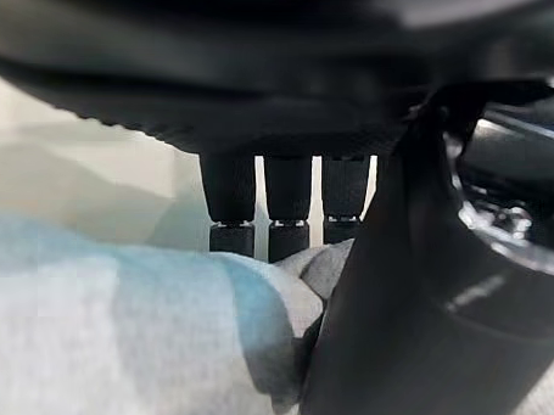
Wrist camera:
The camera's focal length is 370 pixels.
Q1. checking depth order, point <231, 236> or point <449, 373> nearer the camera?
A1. Point <449, 373>.

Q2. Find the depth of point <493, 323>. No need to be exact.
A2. 2 inches.

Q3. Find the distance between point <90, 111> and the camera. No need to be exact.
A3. 3 inches.

